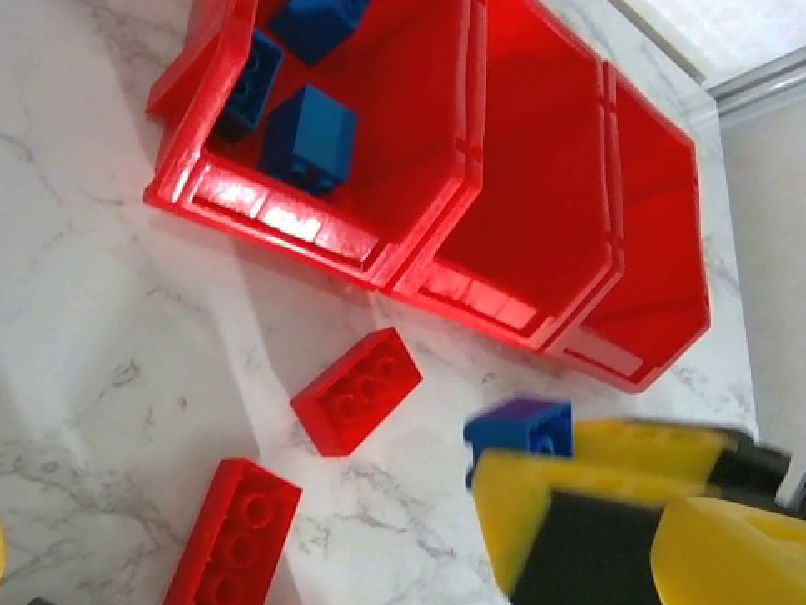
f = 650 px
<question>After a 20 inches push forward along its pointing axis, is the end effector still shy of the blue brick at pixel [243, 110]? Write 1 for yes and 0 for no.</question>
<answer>0</answer>
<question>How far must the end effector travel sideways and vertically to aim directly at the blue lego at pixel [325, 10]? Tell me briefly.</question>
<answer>It needs 0.1 inches left and 2.0 inches up.</answer>
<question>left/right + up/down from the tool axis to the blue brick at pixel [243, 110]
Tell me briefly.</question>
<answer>1.6 inches left and 0.5 inches up, roughly.</answer>
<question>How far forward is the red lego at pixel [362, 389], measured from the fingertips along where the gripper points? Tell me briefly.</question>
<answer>I'd say 7.3 inches.</answer>
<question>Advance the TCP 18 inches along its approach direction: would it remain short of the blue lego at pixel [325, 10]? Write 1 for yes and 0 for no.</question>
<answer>0</answer>
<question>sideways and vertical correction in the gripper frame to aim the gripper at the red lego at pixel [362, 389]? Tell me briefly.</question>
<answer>It's 0.6 inches right and 4.2 inches down.</answer>
